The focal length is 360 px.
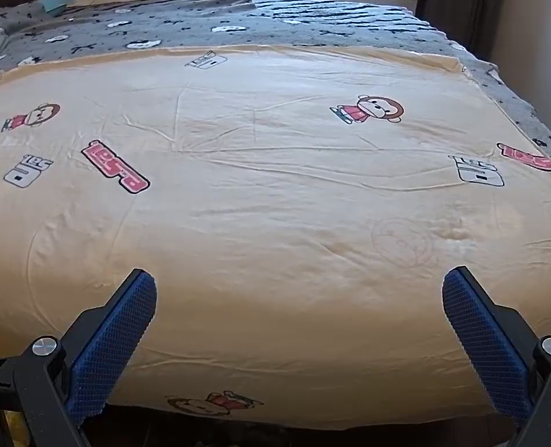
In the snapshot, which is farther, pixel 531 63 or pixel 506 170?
pixel 531 63

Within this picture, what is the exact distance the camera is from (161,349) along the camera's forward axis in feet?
0.95

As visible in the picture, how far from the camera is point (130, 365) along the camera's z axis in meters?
0.30

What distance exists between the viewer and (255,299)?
0.29 metres

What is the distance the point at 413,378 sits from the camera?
0.28 meters

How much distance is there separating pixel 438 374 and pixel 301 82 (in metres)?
0.51

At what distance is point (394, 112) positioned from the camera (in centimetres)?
51.4

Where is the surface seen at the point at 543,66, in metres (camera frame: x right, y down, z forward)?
(1.221, -0.673, 1.154)

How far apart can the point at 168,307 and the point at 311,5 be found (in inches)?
49.68

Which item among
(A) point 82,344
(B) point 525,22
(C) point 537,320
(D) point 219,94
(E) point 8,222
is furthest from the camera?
(B) point 525,22

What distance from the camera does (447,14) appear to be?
55.00 inches

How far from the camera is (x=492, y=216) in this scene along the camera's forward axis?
1.121ft

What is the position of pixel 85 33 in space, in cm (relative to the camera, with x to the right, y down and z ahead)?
(-60.1, -56.2, 87.0)

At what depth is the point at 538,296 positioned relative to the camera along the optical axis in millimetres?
272

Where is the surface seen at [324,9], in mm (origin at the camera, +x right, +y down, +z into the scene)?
(174, -771, 1113)

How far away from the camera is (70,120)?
0.49 m

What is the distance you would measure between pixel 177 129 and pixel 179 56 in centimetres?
31.4

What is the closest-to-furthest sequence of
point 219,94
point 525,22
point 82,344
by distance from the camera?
point 82,344 → point 219,94 → point 525,22

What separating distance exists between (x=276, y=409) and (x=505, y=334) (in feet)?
1.08

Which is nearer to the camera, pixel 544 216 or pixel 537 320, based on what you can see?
pixel 537 320

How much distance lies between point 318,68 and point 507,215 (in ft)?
1.51

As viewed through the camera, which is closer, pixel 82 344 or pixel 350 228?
pixel 82 344

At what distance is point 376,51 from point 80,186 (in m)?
0.65
